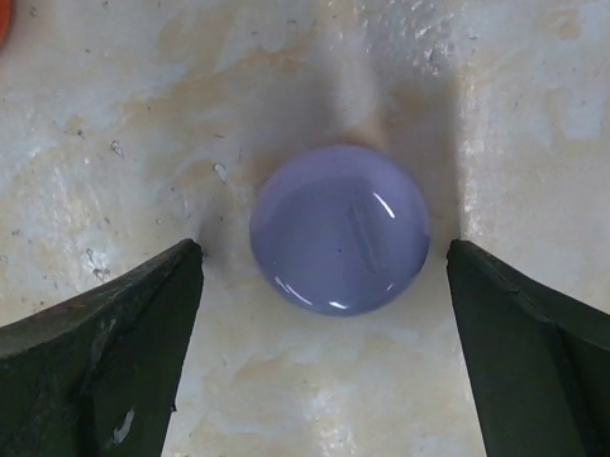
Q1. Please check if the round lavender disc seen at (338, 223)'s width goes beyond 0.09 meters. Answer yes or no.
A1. no

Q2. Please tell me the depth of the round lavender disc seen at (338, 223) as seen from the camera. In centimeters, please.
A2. 12.8 centimeters

